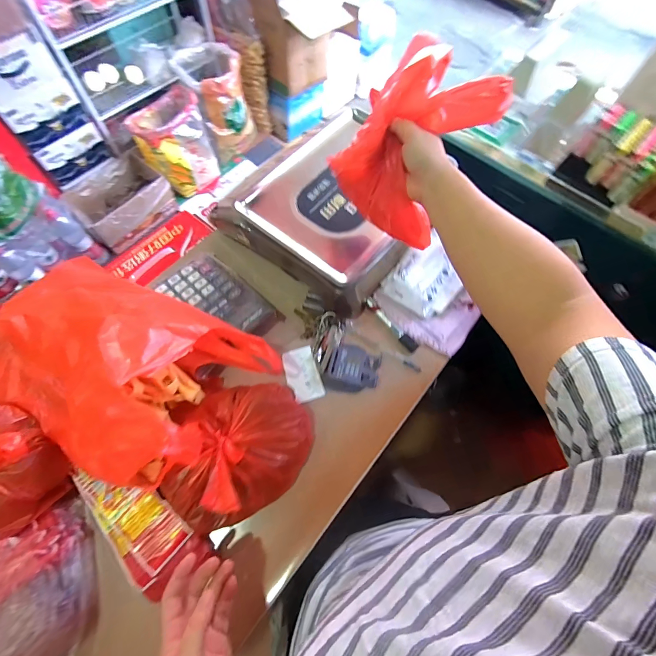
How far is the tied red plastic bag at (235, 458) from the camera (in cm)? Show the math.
Edge pixels: (161, 480), (296, 480)
Physical span across the line of sight ~ 18.5 cm
Apparent span = 296 - 161 = 135 px
Focal length ~ 340 px
Distance = focal length * physical span / apparent span = 340 * 18.5 / 135 = 46.6 cm
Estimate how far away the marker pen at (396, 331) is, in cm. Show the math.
Edge pixels: (367, 298), (416, 350)
Physical span across the line of sight ~ 12.5 cm
Apparent span = sqrt((416 - 367)**2 + (350 - 298)**2) = 71 px
Distance = focal length * physical span / apparent span = 340 * 12.5 / 71 = 59.9 cm
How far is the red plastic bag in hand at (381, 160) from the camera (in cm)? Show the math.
Edge pixels: (452, 50), (359, 212)
Physical span across the line of sight ~ 23.4 cm
Apparent span = sqrt((452 - 359)**2 + (212 - 50)**2) = 187 px
Distance = focal length * physical span / apparent span = 340 * 23.4 / 187 = 42.5 cm
